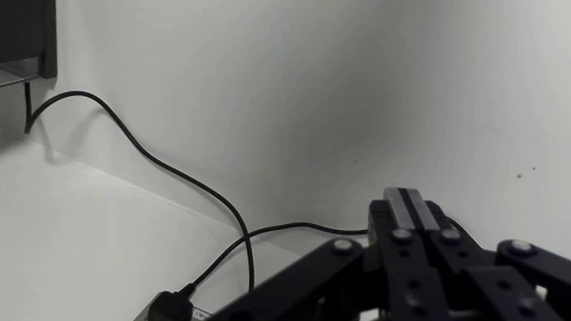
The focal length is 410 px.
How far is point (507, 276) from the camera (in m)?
0.100
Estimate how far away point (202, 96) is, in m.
0.585
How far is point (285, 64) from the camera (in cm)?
53.3
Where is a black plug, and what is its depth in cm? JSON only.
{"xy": [169, 315], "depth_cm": 47.6}
